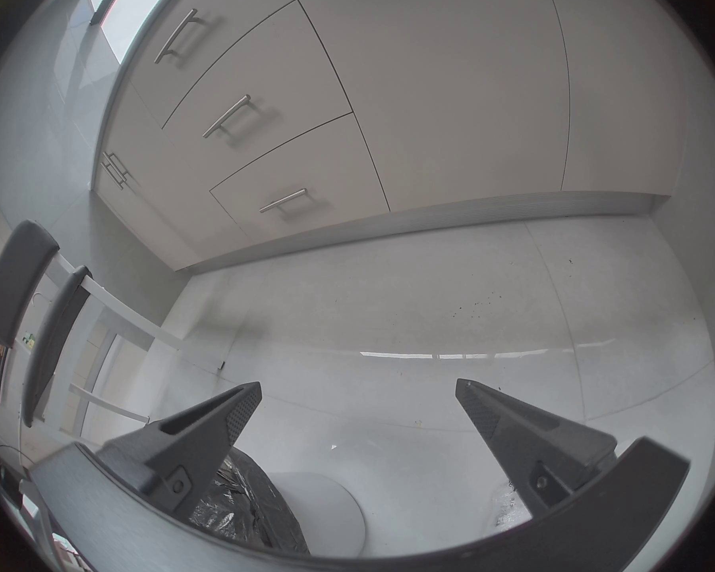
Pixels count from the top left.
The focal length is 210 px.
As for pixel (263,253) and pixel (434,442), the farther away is pixel (263,253).
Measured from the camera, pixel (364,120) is 11.7 inches away.
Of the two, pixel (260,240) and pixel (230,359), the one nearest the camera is pixel (230,359).
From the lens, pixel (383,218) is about 20.5 inches away.
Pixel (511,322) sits 12.3 inches from the camera.
